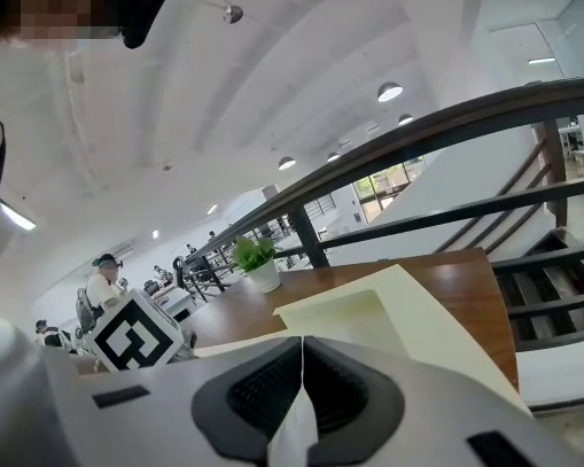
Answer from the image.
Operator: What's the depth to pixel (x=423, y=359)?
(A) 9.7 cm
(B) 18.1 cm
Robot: (A)
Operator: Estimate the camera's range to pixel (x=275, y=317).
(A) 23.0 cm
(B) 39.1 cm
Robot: (B)
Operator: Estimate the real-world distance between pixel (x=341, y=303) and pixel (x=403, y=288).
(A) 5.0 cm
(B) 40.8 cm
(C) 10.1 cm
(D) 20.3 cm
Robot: (C)
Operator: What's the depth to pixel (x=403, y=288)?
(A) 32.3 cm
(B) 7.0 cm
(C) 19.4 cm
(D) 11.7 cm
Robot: (C)
